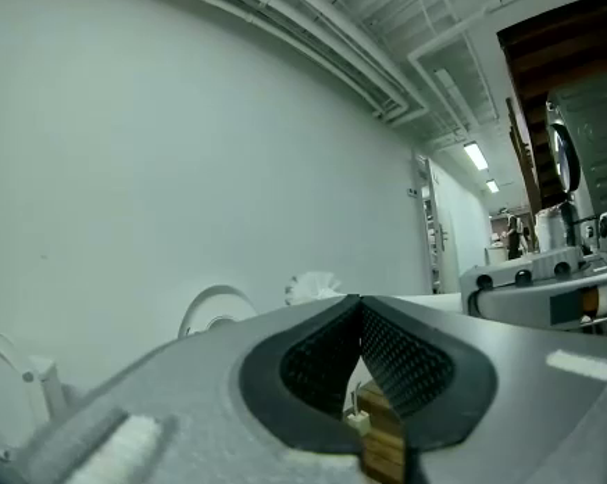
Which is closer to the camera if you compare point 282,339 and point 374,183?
Point 282,339.
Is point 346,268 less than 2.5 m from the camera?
Yep.
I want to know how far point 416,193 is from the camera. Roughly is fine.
The depth is 2.1 m.
